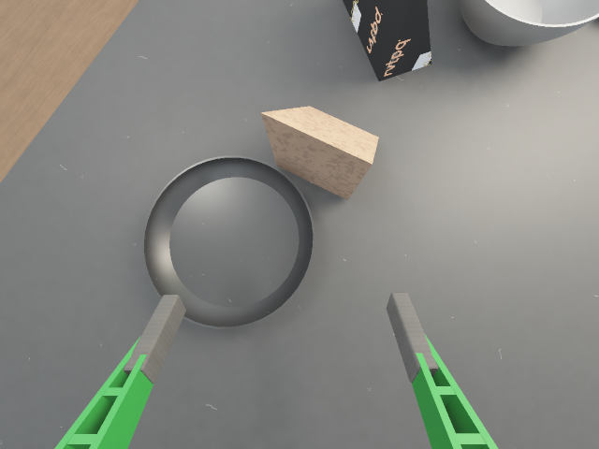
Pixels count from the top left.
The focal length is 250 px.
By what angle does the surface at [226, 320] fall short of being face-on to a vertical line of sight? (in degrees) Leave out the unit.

57

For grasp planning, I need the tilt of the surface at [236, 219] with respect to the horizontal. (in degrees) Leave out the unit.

0

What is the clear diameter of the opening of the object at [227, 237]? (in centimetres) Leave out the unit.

11.1

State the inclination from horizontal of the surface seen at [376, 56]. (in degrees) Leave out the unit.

90

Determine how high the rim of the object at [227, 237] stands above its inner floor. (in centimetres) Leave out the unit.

1.3

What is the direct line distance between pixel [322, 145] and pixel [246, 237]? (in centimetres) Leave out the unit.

8.7

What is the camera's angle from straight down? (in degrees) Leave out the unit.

9

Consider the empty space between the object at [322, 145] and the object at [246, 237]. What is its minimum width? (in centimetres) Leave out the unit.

0.6

